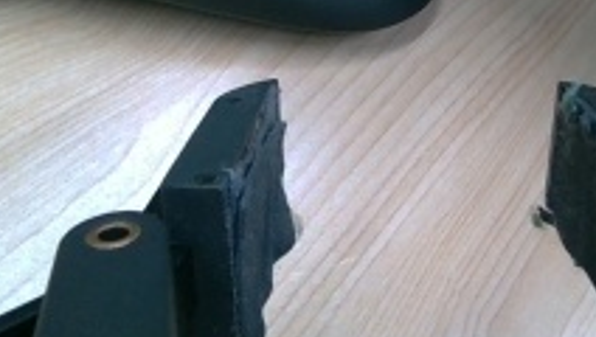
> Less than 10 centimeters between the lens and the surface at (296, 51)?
No.
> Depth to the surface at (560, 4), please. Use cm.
Roughly 25.8 centimeters.
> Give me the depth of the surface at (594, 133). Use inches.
Roughly 3.5 inches.
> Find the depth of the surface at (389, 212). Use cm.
19.9 centimeters.
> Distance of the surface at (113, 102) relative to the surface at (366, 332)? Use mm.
Best guess: 104 millimeters.
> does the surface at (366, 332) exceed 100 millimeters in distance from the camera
Yes.
